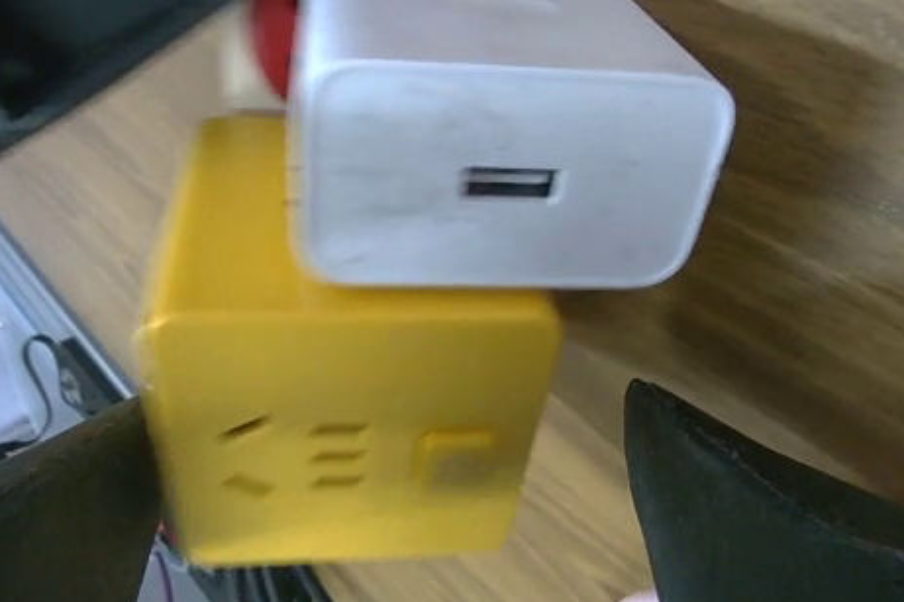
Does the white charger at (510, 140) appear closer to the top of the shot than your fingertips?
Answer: Yes.
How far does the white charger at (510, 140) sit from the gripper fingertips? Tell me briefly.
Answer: From the fingertips, the distance to the white charger at (510, 140) comes to 2.7 inches.
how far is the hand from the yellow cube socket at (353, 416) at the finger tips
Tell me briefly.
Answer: The distance from the fingertips to the yellow cube socket at (353, 416) is 1.2 inches.
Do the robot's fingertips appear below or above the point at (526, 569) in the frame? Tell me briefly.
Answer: The robot's fingertips appear above the point at (526, 569) in the frame.
